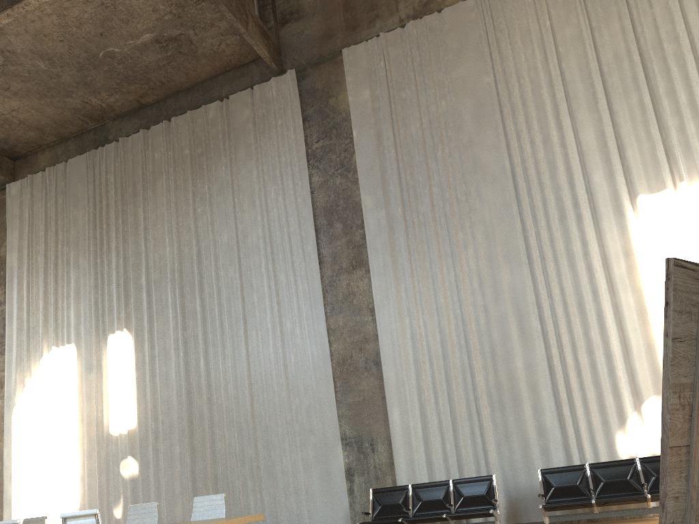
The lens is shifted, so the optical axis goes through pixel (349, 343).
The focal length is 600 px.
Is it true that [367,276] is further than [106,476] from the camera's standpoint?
No

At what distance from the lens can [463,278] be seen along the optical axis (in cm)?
946

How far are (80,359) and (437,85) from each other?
8740mm

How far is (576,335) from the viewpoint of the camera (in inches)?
341

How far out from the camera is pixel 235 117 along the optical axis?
464 inches

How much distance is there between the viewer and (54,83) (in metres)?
12.0

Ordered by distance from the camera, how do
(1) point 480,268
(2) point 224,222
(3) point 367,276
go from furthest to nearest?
(2) point 224,222 → (3) point 367,276 → (1) point 480,268

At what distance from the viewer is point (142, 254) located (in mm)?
12154

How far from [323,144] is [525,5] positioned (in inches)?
159

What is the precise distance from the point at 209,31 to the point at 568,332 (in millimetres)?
8416

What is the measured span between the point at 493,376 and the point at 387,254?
106 inches

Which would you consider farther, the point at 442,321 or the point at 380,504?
the point at 442,321

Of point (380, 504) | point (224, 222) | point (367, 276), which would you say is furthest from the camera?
point (224, 222)

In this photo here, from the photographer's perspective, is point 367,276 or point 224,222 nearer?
point 367,276

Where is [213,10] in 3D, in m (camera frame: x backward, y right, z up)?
(-10.66, -2.42, 5.91)

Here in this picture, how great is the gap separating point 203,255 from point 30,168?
584 centimetres

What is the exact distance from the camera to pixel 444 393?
9328 mm

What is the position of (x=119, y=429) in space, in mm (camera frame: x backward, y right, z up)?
(-11605, -4444, -1673)

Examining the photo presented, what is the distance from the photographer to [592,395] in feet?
27.9

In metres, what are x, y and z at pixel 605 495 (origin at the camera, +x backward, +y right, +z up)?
(-7.42, 3.17, -1.88)

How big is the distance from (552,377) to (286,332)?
14.9ft

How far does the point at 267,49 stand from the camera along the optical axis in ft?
36.7

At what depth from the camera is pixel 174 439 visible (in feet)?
36.5
